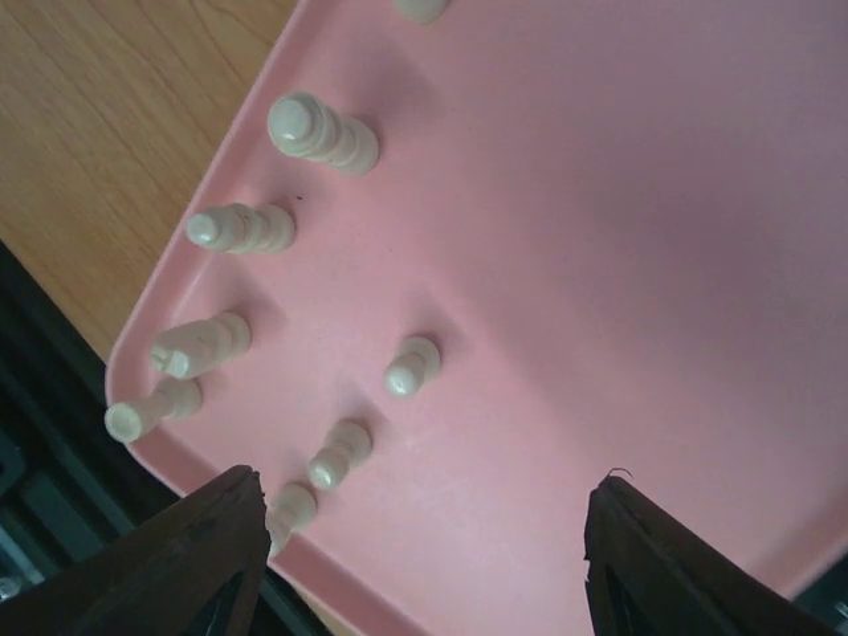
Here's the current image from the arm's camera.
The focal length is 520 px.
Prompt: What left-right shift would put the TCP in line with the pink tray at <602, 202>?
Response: Right by 0.050 metres.

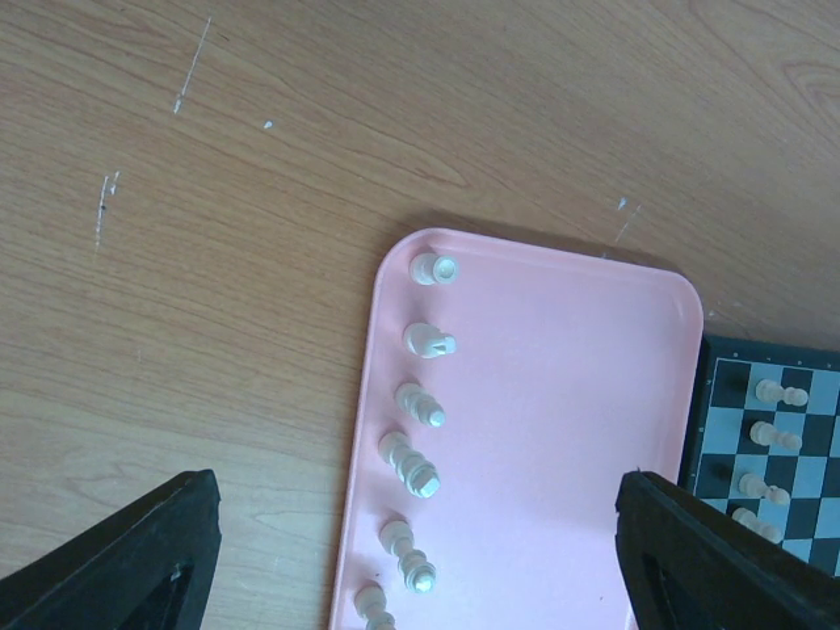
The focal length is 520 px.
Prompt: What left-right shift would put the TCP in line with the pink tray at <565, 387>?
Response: Right by 0.089 metres.

